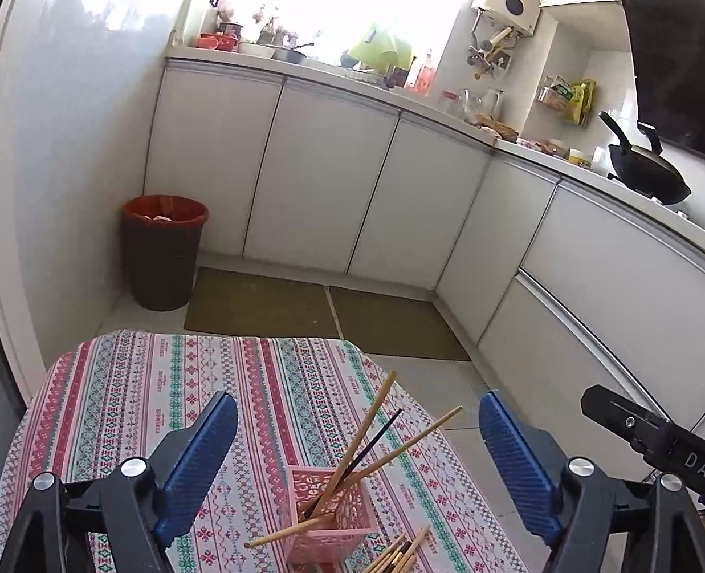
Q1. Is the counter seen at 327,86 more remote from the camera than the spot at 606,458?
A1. Yes.

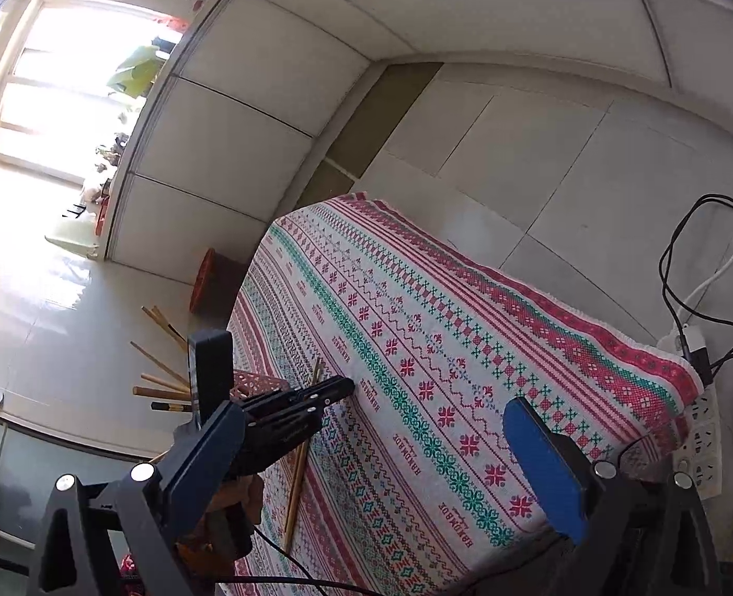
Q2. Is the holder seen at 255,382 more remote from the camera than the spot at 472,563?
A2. Yes.

